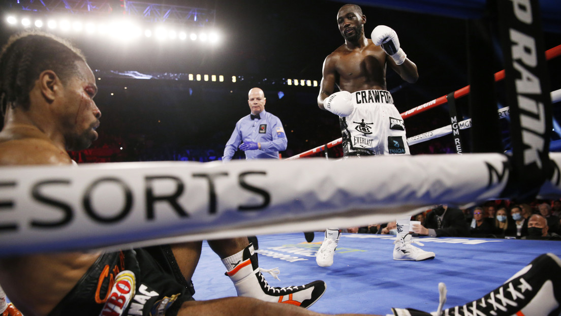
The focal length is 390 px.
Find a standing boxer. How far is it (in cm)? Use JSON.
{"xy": [367, 107], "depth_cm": 268.9}
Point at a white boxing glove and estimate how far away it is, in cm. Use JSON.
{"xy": [388, 42], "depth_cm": 234.6}
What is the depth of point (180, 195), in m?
0.945
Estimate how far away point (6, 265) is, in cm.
119.5
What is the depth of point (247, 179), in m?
0.971
